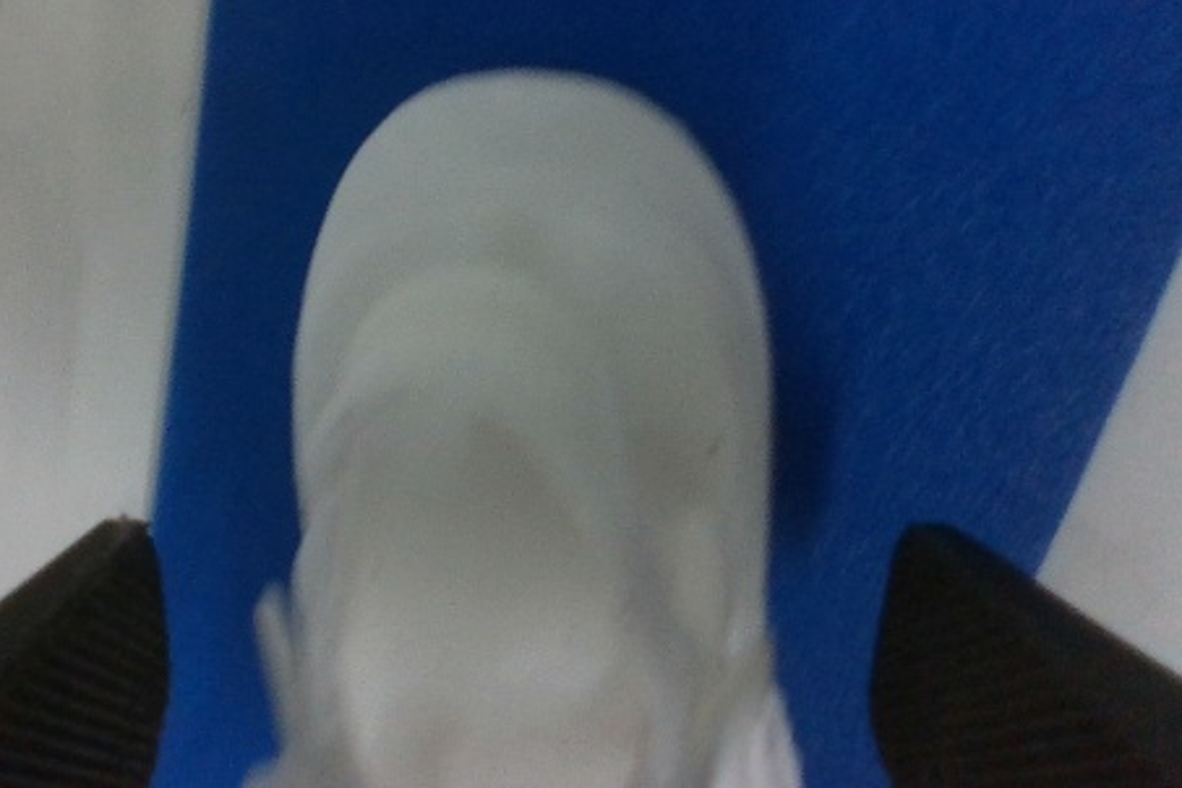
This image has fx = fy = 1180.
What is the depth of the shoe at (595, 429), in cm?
12.8
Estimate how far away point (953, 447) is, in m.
0.123
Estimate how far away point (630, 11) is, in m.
0.119
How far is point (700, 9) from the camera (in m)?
0.118
